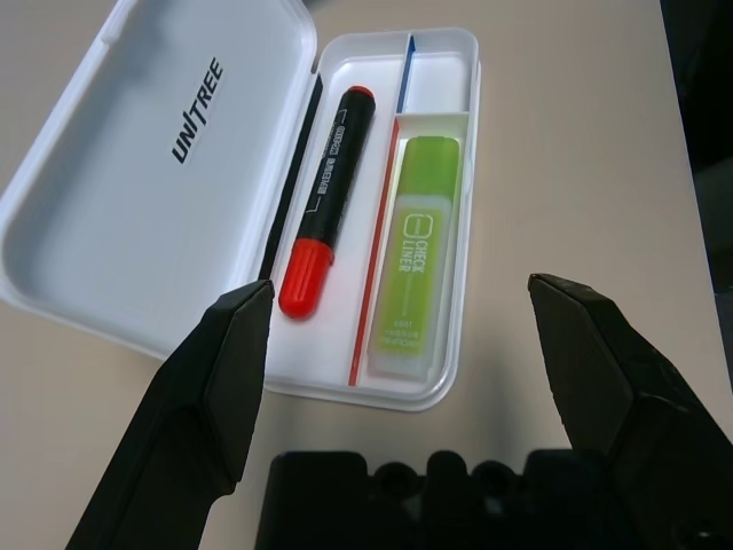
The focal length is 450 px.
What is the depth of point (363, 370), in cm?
18.4
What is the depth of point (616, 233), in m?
0.20
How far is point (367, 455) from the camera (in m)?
0.17
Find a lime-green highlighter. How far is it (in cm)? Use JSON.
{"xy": [423, 241], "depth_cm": 18.4}
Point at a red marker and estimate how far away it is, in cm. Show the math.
Location: (326, 201)
Edge pixels: (309, 197), (343, 208)
Size in pixels = √((343 - 309)² + (208 - 197)²) = 36 px
Real size ≈ 1.6 cm
Distance from the camera = focal length · real size / size in pixels = 450 · 1.6 / 36 = 20.0 cm
